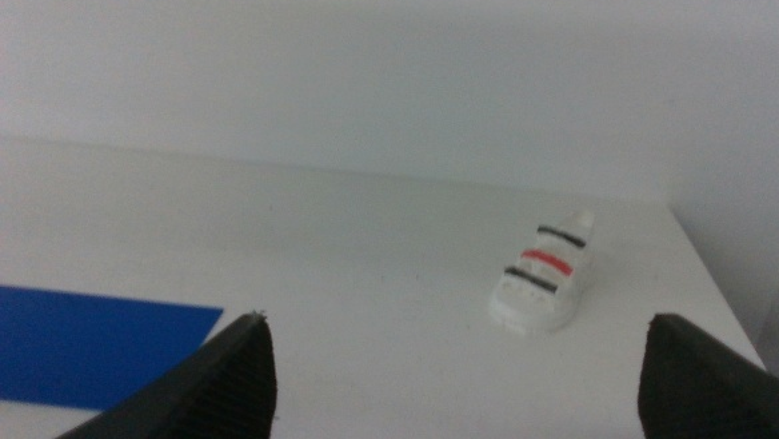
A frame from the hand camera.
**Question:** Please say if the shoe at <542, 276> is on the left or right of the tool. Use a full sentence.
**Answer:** To center on the shoe at <542, 276>, the arm must translate right.

